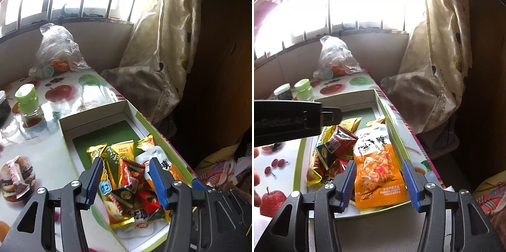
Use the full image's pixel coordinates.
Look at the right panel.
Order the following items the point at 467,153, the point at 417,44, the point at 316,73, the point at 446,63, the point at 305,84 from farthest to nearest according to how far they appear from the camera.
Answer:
the point at 467,153, the point at 417,44, the point at 316,73, the point at 446,63, the point at 305,84

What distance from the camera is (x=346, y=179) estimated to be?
0.280 feet

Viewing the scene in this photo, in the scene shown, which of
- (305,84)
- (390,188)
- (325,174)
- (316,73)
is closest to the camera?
(390,188)

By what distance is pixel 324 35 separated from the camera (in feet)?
1.457

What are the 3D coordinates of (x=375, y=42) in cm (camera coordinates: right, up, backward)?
(-2.3, 45.9, -53.9)

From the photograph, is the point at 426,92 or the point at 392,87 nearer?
the point at 426,92

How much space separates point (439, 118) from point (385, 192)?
1.544ft

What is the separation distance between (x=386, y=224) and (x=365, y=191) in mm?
51

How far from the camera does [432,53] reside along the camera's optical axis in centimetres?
42.3

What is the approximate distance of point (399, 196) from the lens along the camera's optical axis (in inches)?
4.03

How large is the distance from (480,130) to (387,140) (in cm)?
69.3

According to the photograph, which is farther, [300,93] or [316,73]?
[316,73]

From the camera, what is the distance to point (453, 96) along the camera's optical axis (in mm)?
456

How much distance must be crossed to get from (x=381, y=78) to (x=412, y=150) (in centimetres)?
58.3

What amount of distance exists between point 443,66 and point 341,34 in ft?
1.728

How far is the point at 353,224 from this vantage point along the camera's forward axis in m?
0.101

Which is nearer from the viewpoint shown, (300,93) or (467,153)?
(300,93)

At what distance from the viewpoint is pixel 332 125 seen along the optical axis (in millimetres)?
117

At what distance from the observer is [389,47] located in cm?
57.3

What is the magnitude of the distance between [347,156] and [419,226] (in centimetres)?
13.1

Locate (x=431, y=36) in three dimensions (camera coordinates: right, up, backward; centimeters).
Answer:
(23.4, 41.1, -39.2)

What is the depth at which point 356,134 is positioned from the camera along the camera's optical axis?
7.19 inches
